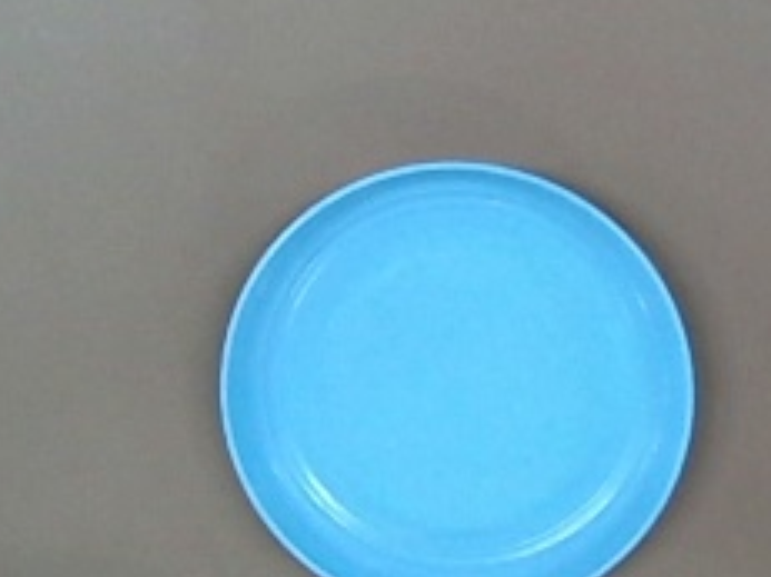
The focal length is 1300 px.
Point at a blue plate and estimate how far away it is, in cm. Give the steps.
Location: (458, 391)
Opposite edges: (292, 225), (627, 560)
Size in the image = sqrt((627 - 292)^2 + (560 - 225)^2) = 474 px
Real size ≈ 20.2 cm
Depth = focal length * real size / size in the image = 1300 * 20.2 / 474 = 55.4 cm
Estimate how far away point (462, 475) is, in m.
0.569
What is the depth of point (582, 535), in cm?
56.8
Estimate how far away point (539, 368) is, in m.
0.560
